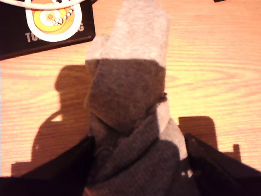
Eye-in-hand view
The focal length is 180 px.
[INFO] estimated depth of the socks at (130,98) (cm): 12.0
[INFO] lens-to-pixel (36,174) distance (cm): 8.3
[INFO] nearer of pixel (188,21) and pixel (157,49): pixel (157,49)
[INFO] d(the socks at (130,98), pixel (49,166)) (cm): 6.0
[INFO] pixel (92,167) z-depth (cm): 11.9
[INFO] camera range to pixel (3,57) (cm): 16.1
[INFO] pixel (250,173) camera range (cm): 7.9
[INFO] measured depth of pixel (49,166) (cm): 9.1
